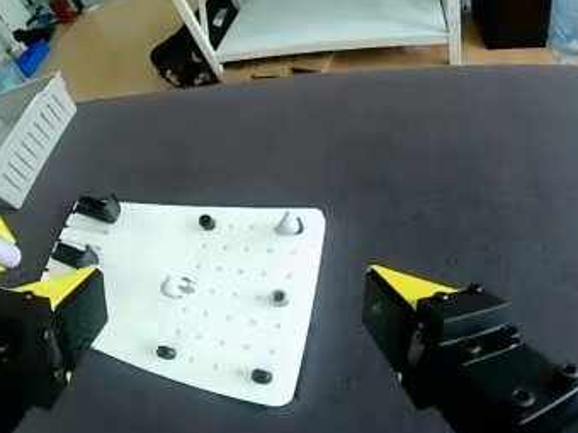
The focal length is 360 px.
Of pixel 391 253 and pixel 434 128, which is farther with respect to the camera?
pixel 434 128

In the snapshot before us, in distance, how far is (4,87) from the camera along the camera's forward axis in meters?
1.898

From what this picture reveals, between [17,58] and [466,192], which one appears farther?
[17,58]

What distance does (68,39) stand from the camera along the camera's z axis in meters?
2.972

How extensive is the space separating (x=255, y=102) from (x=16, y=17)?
15.148ft

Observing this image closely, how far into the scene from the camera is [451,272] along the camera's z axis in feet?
0.801

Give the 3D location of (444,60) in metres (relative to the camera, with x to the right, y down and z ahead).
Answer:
(0.695, -0.638, 1.348)

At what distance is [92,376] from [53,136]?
1.332 ft

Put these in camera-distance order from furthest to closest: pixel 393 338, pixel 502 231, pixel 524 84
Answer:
pixel 524 84, pixel 502 231, pixel 393 338

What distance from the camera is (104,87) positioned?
6.845ft

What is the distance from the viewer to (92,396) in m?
0.262

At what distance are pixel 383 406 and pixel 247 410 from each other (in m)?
0.094

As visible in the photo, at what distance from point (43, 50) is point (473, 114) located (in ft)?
13.853

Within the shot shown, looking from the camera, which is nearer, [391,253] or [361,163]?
[391,253]

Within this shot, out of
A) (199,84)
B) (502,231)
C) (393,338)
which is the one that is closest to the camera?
(393,338)

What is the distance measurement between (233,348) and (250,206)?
130 millimetres

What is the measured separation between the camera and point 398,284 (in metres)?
0.100

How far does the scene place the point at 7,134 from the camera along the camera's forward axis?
589 millimetres

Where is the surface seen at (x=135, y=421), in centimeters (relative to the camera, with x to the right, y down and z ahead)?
(-11.7, 17.8, 24.4)

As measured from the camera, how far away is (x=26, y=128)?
42.4 cm

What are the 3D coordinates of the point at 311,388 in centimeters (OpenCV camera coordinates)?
(1.9, 12.2, 23.3)

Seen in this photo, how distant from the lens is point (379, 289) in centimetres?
10.6

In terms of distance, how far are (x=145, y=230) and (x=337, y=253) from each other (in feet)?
0.616
